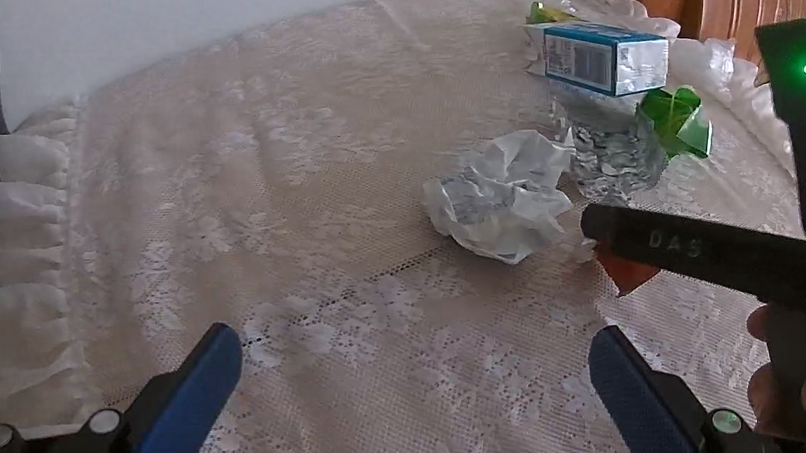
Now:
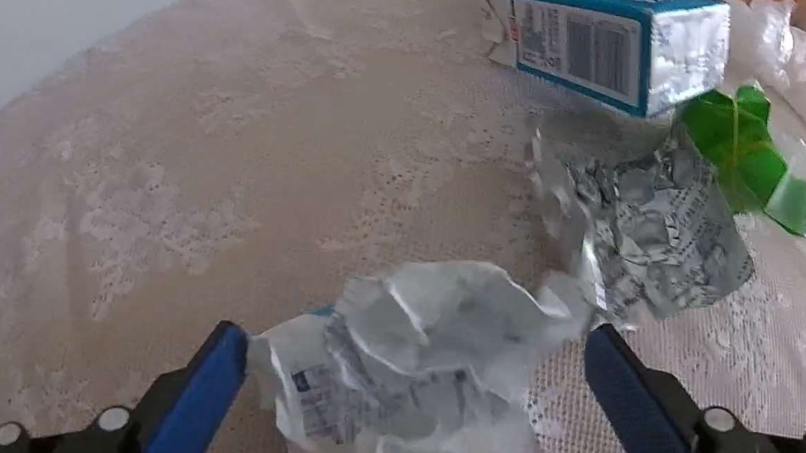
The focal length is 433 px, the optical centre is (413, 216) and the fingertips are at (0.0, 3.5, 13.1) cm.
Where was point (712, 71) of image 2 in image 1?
[657, 77]
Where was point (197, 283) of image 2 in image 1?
[370, 167]
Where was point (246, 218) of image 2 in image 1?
[397, 137]
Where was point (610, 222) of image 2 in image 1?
[598, 154]
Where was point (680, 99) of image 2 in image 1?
[636, 90]
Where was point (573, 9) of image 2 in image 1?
[577, 41]
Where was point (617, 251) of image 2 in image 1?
[600, 170]
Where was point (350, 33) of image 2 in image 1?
[441, 49]
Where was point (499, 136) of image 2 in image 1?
[535, 111]
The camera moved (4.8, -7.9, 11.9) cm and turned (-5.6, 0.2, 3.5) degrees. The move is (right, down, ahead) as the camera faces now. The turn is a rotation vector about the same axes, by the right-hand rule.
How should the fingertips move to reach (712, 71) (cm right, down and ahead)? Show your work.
Same point in image 1: (657, 77)
Lens distortion: too large to triangulate
Depth by eye ≈ 14.0 cm
Right of the camera ≈ 12.4 cm
Down from the camera ≈ -6.0 cm
From the fingertips = (right, down, depth) − fingertips = (12.4, -6.0, 14.0) − (0.0, 3.5, 13.1) = (12.4, -9.5, 0.9) cm
Would the fingertips close on that exact spot? no
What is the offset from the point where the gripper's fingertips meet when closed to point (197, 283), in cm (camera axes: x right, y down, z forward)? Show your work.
Same point in image 1: (370, 167)
Lens distortion: too large to triangulate
Depth by eye ≈ 14.4 cm
Right of the camera ≈ -8.0 cm
Down from the camera ≈ 2.5 cm
From the fingertips = (right, down, depth) − fingertips = (-8.0, 2.5, 14.4) − (0.0, 3.5, 13.1) = (-8.0, -1.0, 1.3) cm
Would the fingertips close on that exact spot? no
